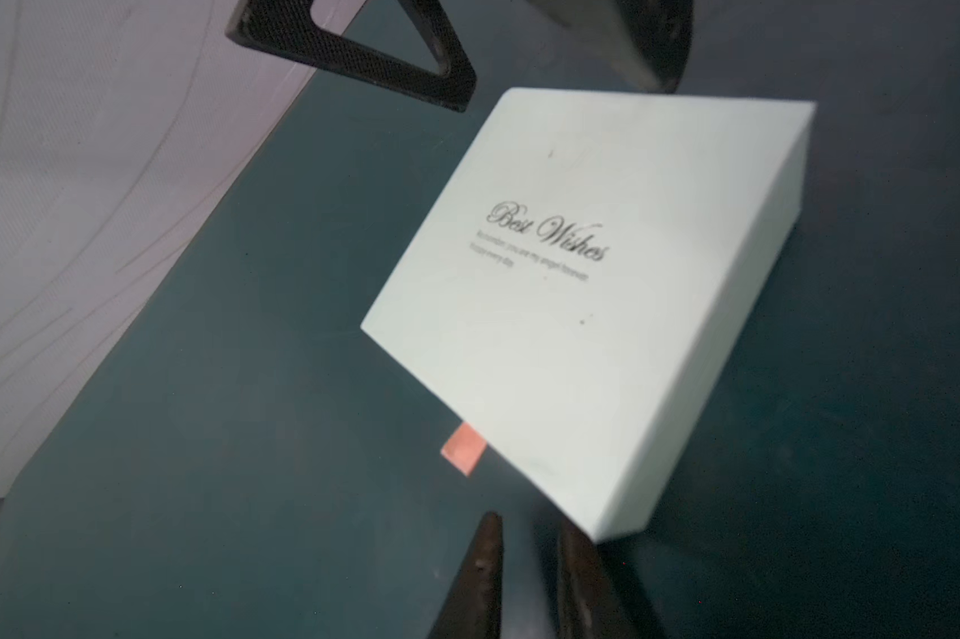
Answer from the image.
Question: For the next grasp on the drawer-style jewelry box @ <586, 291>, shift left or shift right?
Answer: right

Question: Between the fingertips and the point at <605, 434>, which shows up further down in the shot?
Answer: the fingertips

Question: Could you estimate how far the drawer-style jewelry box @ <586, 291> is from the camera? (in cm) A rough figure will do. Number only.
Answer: 9

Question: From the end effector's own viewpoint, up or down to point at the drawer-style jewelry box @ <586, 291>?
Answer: up

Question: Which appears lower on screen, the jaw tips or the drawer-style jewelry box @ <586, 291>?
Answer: the jaw tips

